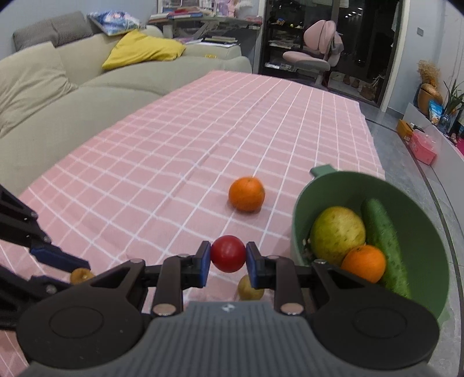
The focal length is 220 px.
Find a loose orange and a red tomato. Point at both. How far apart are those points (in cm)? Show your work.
Loose orange: at (246, 193), depth: about 26.7 cm
Red tomato: at (228, 253), depth: about 13.9 cm
Difference in the image plane: about 4.5 cm
Depth difference = 26.7 - 13.9 = 12.8 cm
Distance = sqrt(difference in the image plane^2 + depth difference^2) = sqrt(4.5^2 + 12.8^2) = 13.6 cm
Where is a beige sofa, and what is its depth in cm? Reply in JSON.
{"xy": [59, 98], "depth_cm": 64.0}
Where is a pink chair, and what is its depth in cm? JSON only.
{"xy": [313, 52], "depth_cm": 179.9}
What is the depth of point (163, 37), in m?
1.389
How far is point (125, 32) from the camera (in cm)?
100.6
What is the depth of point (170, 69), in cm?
87.0
